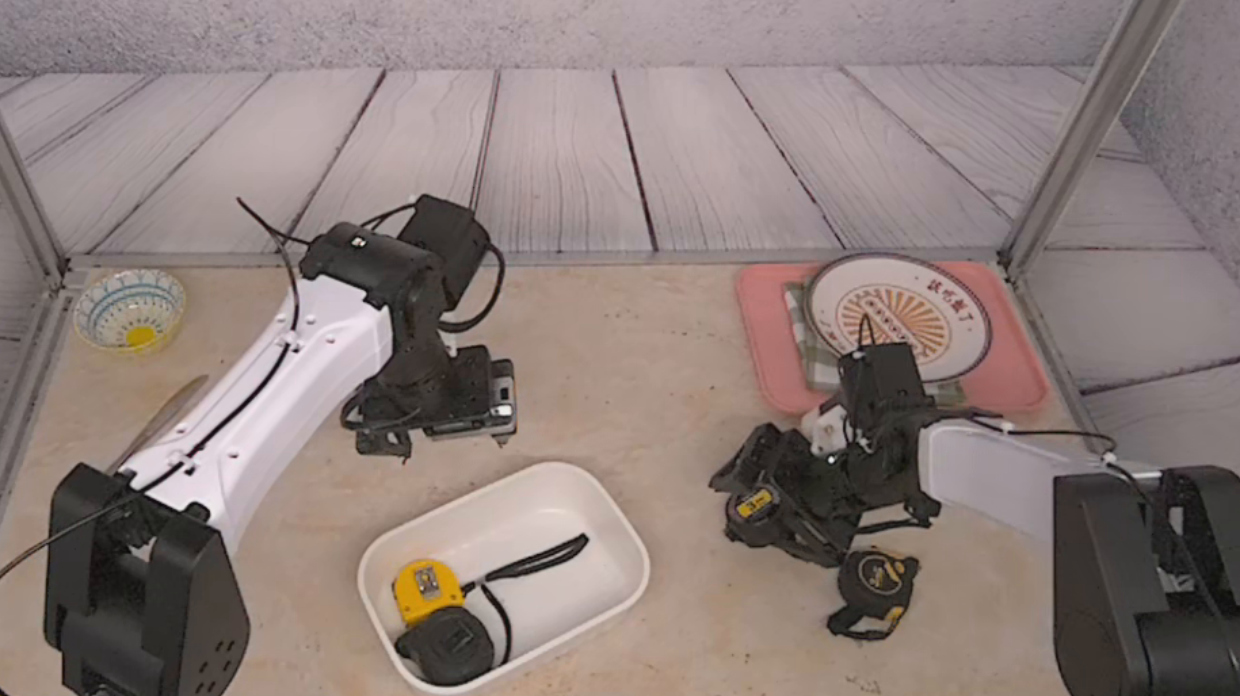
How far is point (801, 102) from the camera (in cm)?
111.8
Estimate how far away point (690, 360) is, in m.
1.14
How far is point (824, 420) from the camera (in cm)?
96.2
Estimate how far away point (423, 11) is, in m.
1.04
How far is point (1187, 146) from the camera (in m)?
0.99
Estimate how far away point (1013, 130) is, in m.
1.14
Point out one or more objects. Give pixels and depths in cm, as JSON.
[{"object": "white plastic storage box", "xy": [549, 551], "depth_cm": 97.8}, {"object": "large black tape measure", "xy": [456, 647], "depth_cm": 87.7}, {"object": "patterned ceramic bowl", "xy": [118, 310], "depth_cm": 116.3}]
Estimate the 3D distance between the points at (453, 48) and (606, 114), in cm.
18.6
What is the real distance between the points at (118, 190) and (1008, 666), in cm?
105.3
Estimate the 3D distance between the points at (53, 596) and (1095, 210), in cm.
113.5
